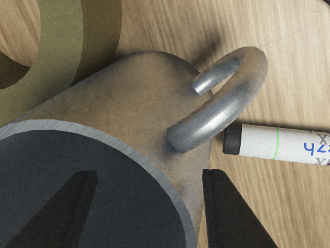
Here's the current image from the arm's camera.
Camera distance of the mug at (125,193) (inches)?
It's roughly 6.7 inches from the lens.
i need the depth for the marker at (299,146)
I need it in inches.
The marker at (299,146) sits about 6.2 inches away.
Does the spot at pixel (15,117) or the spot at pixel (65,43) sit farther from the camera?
the spot at pixel (15,117)
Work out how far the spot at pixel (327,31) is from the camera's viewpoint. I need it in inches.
It's 5.8 inches away.
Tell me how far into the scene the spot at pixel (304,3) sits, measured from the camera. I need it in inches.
Looks like 5.7 inches.
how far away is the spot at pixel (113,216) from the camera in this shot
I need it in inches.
The spot at pixel (113,216) sits about 6.0 inches away.
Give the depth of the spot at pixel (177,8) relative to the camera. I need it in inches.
The spot at pixel (177,8) sits about 6.3 inches away.
